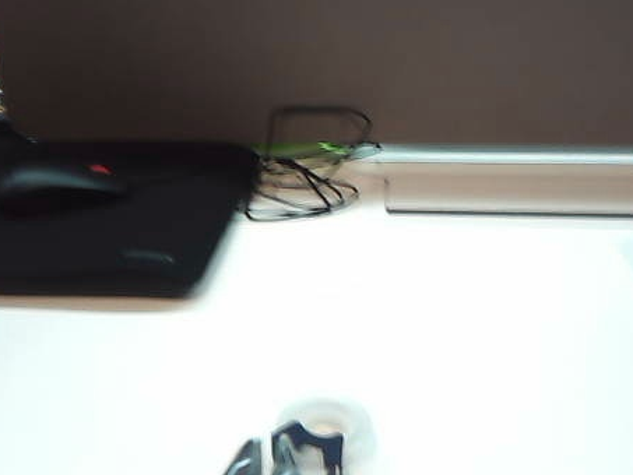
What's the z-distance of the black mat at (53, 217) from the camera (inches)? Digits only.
20.4
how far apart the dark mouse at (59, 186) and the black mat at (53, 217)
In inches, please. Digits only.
1.1
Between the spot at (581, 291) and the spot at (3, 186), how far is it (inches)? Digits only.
18.0
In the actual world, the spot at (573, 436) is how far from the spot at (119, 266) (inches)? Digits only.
12.1
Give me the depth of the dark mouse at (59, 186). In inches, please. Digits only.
20.8
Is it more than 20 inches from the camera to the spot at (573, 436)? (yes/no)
No.
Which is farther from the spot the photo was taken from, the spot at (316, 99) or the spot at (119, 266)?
spot at (316, 99)
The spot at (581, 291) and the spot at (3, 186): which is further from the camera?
spot at (3, 186)
